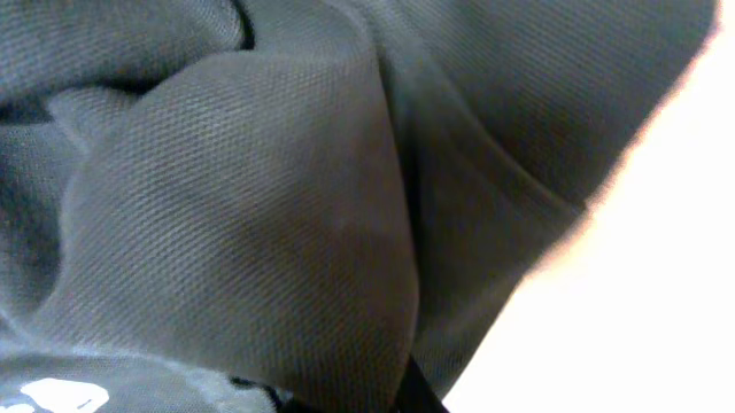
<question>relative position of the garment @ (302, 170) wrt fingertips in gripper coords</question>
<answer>Relative to the jaws and in their own frame, the garment is 1.5 cm to the left, 4.1 cm up and 1.4 cm forward.</answer>
